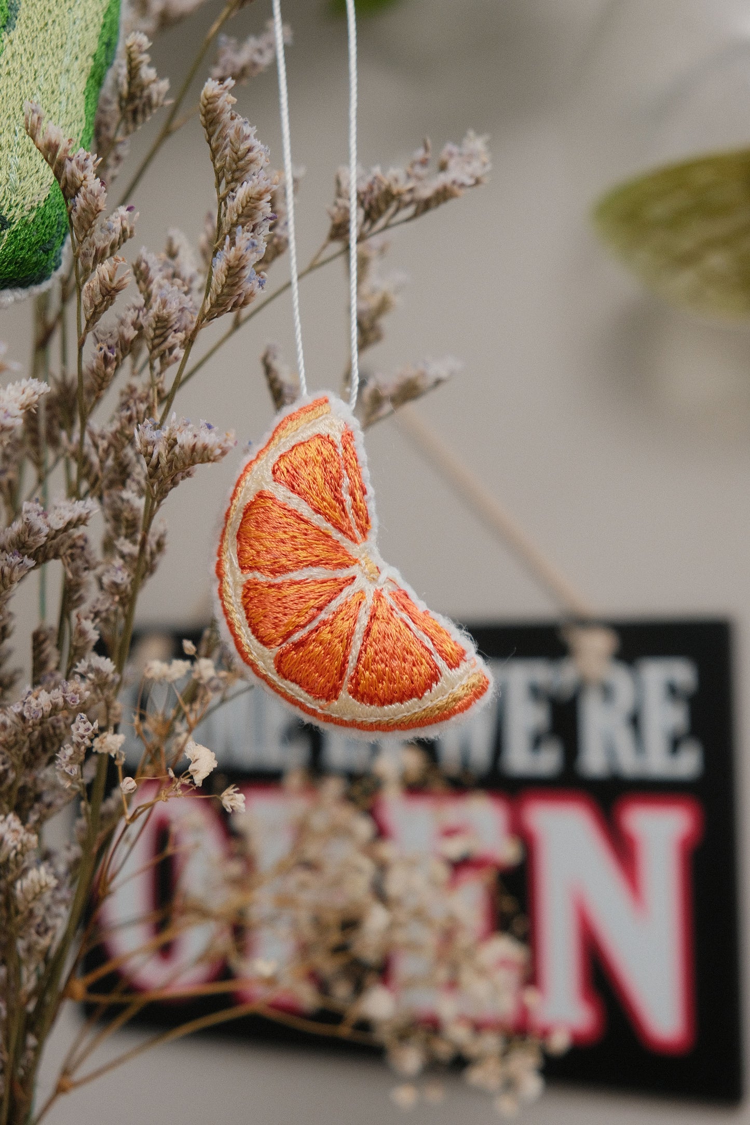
<question>Distance from camera: which is greater, the dried flower sprig at column 409, row 187 or the padded fabric ornament at column 334, row 588?</question>
<answer>dried flower sprig</answer>
<question>How far is the dried flower stem at column 285, row 287 located from the padded fabric ornament at column 334, row 588, in centimetres? Digits only.</question>
<answer>6.7</answer>
<question>Tell me how far into the scene the dried flower stem at column 285, row 287 sits, measured from the camera. (Unit: centimetres) Digits only.</question>
<answer>23.6</answer>
